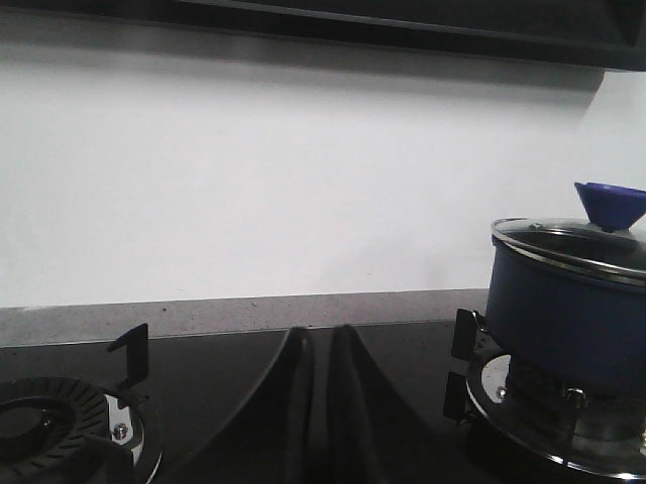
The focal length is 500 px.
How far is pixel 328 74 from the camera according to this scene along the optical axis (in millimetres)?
566

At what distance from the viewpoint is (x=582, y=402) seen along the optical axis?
0.354 meters

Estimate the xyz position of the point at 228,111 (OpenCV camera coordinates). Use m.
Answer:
(-0.104, -0.121, 0.547)

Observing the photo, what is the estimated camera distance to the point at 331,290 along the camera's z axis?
0.641 meters

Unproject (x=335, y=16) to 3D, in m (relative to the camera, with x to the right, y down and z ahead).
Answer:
(0.012, -0.199, 0.485)

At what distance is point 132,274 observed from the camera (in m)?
0.569

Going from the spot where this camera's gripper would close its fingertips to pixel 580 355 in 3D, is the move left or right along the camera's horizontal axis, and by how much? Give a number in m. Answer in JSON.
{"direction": "right", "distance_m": 0.175}

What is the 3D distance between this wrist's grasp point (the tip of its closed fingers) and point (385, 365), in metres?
0.394

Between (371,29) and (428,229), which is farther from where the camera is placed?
(428,229)

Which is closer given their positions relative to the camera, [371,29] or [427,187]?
[371,29]

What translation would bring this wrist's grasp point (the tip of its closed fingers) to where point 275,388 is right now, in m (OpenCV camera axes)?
(-0.008, -0.005, -0.033)

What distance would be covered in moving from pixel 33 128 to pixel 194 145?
154 mm

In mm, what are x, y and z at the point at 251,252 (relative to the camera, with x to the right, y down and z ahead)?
(-87, 37, 599)

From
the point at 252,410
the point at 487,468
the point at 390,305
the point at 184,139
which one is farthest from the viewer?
the point at 390,305

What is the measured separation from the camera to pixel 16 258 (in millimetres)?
532

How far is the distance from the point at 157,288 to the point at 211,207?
0.115m

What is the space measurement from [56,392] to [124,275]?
21.0cm

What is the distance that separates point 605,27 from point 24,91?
0.612 metres

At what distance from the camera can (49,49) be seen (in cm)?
48.6

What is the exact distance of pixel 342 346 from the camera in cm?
9.9

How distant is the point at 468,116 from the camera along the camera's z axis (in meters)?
0.624

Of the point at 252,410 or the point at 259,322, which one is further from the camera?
the point at 259,322

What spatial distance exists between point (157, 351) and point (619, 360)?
39.2 centimetres

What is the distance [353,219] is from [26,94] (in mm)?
373

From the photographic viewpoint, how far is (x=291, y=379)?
0.282 feet

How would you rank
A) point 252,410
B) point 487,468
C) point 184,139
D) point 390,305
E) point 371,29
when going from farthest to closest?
point 390,305 → point 184,139 → point 371,29 → point 487,468 → point 252,410

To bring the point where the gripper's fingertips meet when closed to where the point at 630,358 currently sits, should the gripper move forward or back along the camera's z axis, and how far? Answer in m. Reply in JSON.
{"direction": "forward", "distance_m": 0.214}
